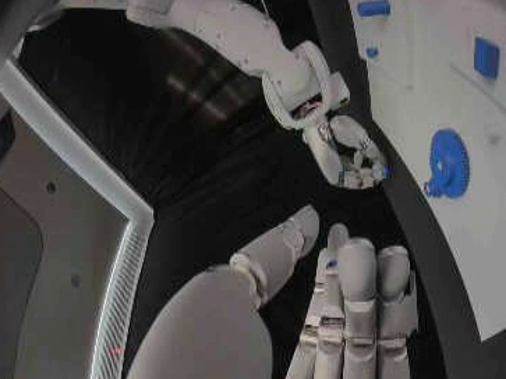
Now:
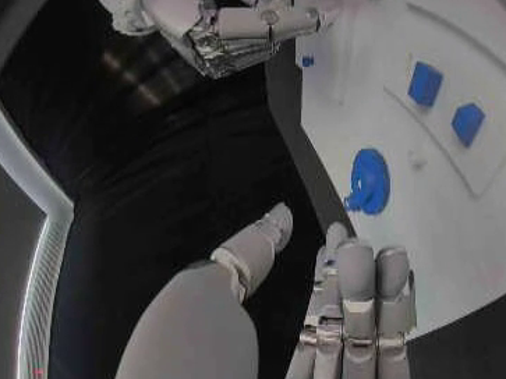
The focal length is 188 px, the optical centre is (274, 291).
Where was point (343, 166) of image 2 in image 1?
[420, 151]
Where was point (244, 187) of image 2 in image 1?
[317, 187]
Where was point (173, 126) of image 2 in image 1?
[241, 135]
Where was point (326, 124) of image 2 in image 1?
[398, 112]
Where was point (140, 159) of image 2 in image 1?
[212, 169]
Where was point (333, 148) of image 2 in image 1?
[408, 135]
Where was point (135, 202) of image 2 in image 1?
[211, 208]
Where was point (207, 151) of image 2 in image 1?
[276, 155]
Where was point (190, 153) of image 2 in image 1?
[260, 159]
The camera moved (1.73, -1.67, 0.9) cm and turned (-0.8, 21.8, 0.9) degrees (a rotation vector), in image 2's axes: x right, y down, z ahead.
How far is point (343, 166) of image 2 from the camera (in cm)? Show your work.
Same point in image 1: (420, 151)
Lens distortion: too large to triangulate
Depth by eye ≈ 24.0 cm
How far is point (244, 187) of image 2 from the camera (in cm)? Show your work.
Same point in image 1: (317, 187)
Lens distortion: too large to triangulate
Depth by eye ≈ 87.6 cm
